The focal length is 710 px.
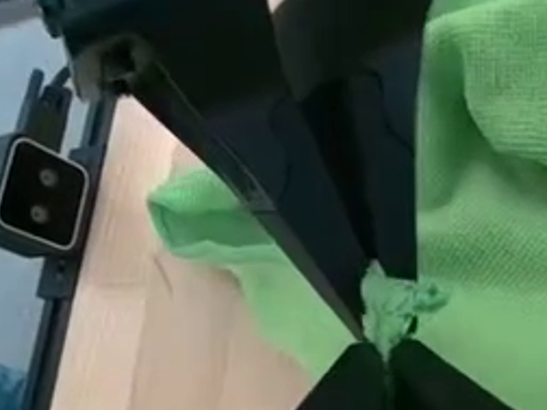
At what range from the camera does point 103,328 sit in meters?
0.32

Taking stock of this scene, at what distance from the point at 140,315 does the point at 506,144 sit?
17.5 cm

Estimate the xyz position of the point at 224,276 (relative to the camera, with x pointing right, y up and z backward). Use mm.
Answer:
(-20, -30, -294)

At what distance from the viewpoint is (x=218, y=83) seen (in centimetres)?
11.3

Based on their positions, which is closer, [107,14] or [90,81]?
[107,14]

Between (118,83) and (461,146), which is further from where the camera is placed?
(461,146)

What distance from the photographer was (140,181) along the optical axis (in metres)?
0.34

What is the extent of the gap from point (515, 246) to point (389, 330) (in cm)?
11.2

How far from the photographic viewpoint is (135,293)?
31.5 cm

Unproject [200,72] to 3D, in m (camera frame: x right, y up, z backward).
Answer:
(-0.011, 0.020, -0.112)

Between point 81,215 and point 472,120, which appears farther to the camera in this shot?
point 81,215

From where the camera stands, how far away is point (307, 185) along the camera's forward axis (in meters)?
0.12

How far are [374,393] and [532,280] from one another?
0.486 feet

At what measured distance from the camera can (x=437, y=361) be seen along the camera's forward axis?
9.4 centimetres

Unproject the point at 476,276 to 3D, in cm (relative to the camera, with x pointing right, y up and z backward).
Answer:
(6.6, -2.3, -22.4)

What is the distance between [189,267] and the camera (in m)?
0.30

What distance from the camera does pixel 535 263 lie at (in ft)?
0.70

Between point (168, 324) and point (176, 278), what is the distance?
0.02 meters

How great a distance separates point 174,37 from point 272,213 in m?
0.03

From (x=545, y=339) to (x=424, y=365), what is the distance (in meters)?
0.13

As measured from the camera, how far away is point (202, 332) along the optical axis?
0.29 meters

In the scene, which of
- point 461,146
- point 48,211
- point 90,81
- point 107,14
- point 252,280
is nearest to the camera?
point 107,14

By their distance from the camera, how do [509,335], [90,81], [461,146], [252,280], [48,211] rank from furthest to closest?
[48,211] → [252,280] → [461,146] → [509,335] → [90,81]
